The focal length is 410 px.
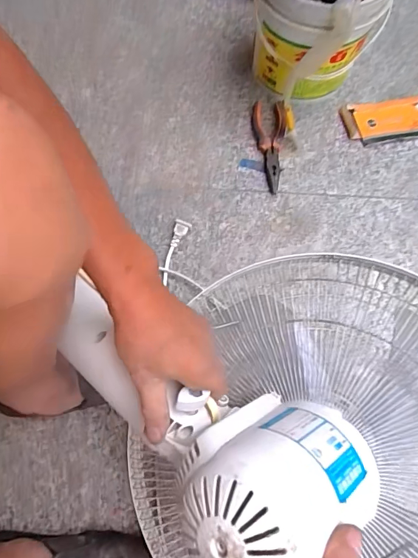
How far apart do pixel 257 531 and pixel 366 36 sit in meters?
0.667

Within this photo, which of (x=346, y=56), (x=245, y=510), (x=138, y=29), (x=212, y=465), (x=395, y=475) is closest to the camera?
(x=245, y=510)

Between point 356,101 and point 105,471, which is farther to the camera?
point 356,101

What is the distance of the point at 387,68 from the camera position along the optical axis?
746 mm

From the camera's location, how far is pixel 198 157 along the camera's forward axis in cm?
69.3

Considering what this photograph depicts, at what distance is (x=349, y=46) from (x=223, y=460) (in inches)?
24.24

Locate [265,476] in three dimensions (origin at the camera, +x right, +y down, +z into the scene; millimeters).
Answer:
(34, 121, 253)

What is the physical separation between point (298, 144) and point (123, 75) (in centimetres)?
35.4

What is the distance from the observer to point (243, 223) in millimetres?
652

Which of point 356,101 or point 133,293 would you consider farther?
point 356,101

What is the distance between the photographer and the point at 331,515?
260 millimetres

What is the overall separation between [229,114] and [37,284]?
0.625 m

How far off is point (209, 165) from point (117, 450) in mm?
462

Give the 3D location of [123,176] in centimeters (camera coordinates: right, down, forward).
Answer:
(-14.3, -17.0, 67.3)

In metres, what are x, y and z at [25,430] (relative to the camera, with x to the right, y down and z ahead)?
(-0.247, 0.204, 0.536)

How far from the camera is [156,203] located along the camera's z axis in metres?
0.658

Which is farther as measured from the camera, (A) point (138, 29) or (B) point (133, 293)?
(A) point (138, 29)

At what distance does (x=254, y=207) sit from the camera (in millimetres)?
663

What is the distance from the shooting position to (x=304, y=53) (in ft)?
1.965

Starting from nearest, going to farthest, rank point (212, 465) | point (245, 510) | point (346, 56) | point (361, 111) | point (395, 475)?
point (245, 510)
point (212, 465)
point (395, 475)
point (346, 56)
point (361, 111)

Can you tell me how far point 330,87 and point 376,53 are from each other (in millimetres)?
136

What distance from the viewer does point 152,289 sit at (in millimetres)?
318

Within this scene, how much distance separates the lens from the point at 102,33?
2.672 ft
